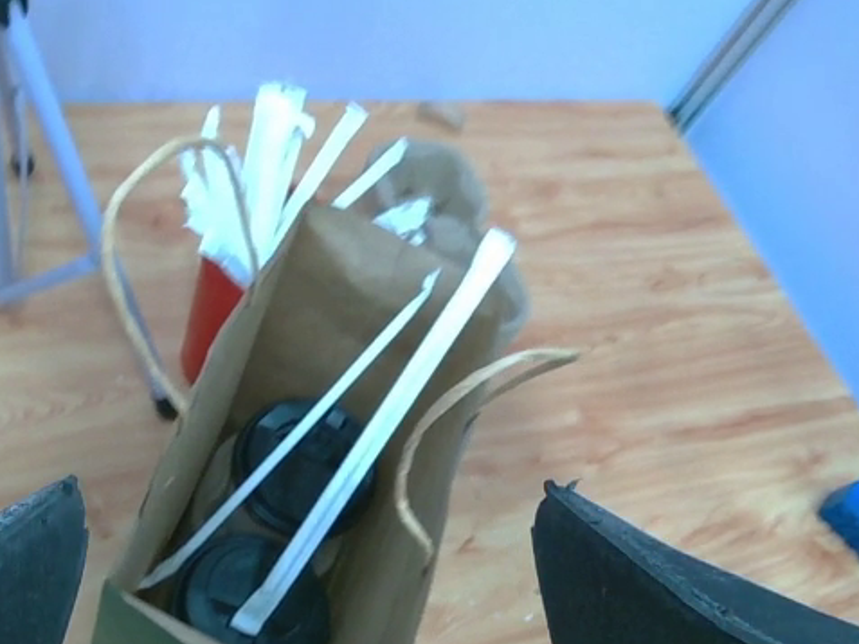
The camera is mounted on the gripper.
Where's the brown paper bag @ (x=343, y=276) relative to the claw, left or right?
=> Going by the photo, right.
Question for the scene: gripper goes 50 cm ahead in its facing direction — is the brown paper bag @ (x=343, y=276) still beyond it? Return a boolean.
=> false
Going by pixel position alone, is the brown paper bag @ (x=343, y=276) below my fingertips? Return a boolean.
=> False.
